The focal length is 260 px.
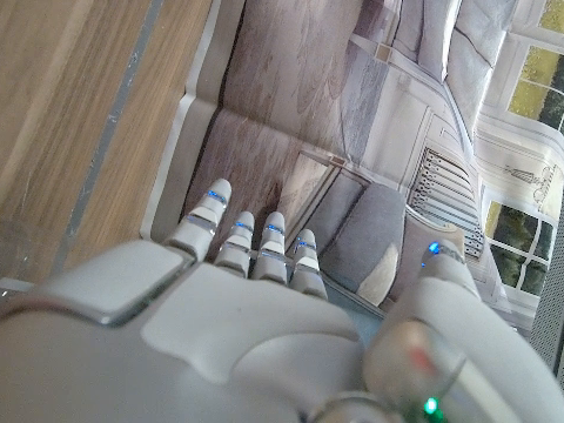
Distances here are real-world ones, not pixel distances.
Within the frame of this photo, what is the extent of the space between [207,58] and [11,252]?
0.33m

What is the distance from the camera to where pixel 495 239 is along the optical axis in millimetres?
570

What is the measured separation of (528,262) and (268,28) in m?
0.72

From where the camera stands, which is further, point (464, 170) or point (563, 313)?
point (563, 313)

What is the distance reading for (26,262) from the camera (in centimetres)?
24.0

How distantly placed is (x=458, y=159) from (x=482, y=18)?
1.221 feet

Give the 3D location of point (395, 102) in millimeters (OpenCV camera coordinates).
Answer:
(192, -169, 422)

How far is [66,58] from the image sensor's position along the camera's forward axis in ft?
0.70

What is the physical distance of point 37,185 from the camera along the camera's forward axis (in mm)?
225

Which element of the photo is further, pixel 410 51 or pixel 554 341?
pixel 554 341

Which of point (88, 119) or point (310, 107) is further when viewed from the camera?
point (310, 107)

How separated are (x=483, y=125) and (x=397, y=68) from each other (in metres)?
0.32

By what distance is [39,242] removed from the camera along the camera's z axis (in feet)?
0.81

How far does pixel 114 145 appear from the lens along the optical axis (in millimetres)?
305

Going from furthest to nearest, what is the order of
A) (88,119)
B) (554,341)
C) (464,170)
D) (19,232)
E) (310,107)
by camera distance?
(554,341)
(464,170)
(310,107)
(88,119)
(19,232)

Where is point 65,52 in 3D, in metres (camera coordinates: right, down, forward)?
(-0.154, -0.106, 0.210)

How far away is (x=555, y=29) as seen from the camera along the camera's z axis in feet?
1.79

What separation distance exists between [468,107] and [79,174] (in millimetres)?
687

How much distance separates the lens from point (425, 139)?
0.43m

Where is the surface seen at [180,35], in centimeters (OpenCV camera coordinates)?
(-13.0, -21.3, 36.5)

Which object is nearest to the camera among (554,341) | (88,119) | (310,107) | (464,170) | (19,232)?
(19,232)

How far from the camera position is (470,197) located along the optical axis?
1.483 feet

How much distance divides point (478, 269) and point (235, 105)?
20.57 inches
